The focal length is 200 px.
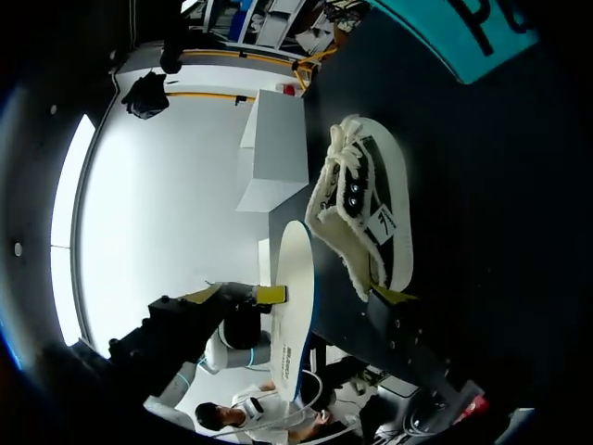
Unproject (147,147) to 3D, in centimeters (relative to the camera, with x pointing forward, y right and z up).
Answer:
(132.5, -140.3, 68.0)

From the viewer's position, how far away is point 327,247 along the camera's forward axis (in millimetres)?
395

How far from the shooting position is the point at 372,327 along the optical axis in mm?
258

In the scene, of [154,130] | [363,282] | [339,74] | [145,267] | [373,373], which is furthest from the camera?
[154,130]

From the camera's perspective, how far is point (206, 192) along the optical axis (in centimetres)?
153.5

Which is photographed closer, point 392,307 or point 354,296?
point 392,307

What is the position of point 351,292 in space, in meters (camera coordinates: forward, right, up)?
(0.316, 0.093, -0.125)

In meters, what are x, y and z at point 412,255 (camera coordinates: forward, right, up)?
(0.200, 0.136, -0.041)

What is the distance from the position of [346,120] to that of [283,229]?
1.496 feet

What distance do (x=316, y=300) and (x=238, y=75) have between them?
233.9cm

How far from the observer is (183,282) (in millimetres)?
1369

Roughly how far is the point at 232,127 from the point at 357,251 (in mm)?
1846

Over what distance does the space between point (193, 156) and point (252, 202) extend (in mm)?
1290

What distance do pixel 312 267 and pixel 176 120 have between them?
2.021 metres

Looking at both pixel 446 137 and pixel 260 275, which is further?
pixel 260 275

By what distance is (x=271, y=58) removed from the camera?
143.2 centimetres

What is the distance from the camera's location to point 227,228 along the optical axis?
1.573 meters

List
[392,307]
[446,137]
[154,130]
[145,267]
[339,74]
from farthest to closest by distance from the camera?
[154,130] → [145,267] → [339,74] → [446,137] → [392,307]

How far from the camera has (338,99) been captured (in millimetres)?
351

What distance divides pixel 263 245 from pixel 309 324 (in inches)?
54.47

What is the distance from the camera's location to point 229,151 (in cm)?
164.1

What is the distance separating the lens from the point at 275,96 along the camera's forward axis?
0.478 m

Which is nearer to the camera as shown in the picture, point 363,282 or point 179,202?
point 363,282
